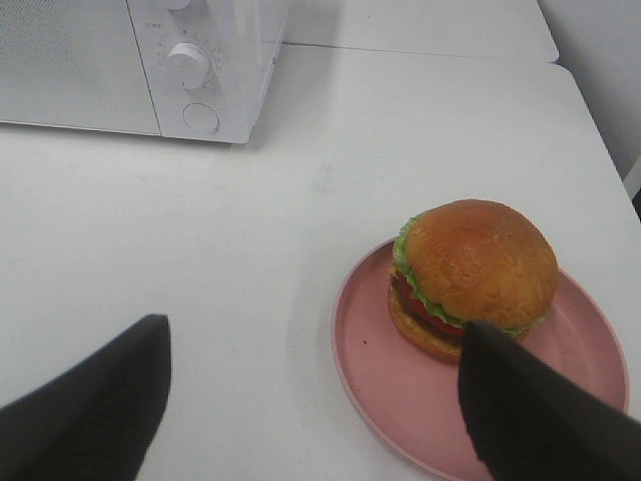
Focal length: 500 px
Query: For alignment with the burger at pixel (473, 276), what lateral step should the arm take?
a: right: 10.1 centimetres
b: left: 10.1 centimetres
Result: a: right: 10.1 centimetres
Query: Please estimate how far the burger at pixel (473, 276) lies ahead of the gripper tips along its pointing axis.
a: 50.1 centimetres
b: 18.3 centimetres
c: 30.3 centimetres
d: 11.1 centimetres
Result: b: 18.3 centimetres
Query: Find the gripper-frame vertical offset from the pointing axis to the pink plate at pixel (401, 392).
a: up: 16.7 centimetres
b: down: 16.7 centimetres
Result: b: down: 16.7 centimetres
Query: How far left/right must the TCP travel to sit in line with the pink plate at pixel (401, 392)?
a: left: 6.0 centimetres
b: right: 6.0 centimetres
Result: b: right: 6.0 centimetres
Query: Determine if the end effector, advanced 10 centimetres along its pointing direction, would still be short of the pink plate at pixel (401, 392).
a: Yes
b: No
Result: a: Yes
